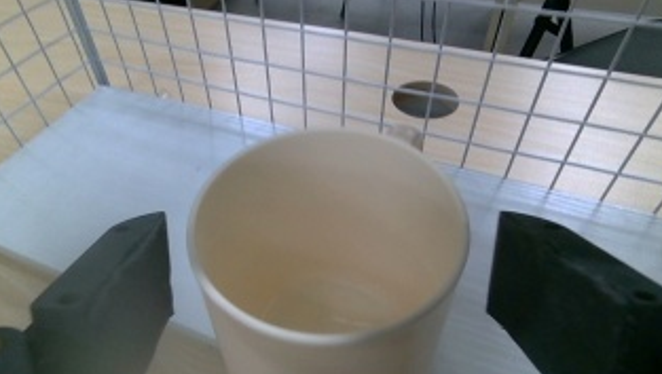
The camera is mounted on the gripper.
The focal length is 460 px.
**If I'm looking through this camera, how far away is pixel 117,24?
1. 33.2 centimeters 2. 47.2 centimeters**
2.

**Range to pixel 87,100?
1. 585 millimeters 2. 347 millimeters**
2.

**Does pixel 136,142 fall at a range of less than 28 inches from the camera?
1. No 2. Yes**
2.

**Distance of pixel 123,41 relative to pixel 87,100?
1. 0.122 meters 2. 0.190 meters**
1.

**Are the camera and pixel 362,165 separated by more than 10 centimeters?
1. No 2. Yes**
2.

